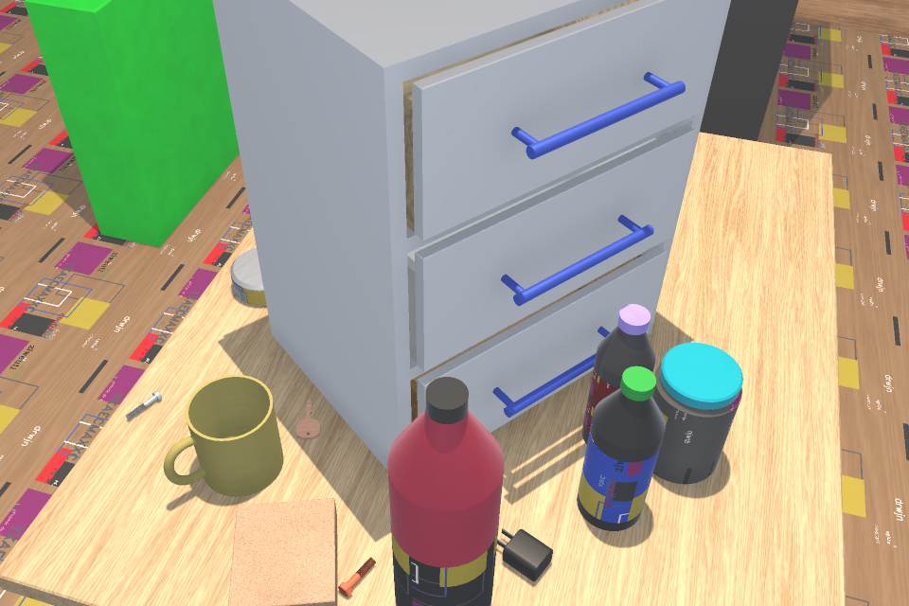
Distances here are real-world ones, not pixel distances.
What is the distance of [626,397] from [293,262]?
1.194ft

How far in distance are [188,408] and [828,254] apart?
866 mm

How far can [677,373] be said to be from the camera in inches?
34.07

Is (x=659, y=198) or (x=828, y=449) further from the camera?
(x=828, y=449)

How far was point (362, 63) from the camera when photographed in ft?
2.025

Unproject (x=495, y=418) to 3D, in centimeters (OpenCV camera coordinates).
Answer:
(4.4, 12.3, 94.7)

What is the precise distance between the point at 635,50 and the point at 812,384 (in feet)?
1.671

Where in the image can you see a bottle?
(621, 453)

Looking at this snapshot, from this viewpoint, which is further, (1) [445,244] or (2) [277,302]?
(2) [277,302]

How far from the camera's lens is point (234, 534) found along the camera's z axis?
84.3cm

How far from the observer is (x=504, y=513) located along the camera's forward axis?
90.5cm

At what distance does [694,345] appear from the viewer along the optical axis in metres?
0.894

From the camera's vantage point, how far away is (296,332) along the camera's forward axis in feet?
3.275

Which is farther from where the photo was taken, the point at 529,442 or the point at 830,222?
the point at 830,222

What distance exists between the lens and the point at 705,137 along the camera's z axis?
4.668ft

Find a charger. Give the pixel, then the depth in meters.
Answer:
(525, 554), 0.843 meters

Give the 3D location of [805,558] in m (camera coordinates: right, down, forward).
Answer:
(0.347, 0.252, 0.873)

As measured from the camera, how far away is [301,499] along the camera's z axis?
91.3cm

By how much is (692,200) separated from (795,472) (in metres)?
0.484
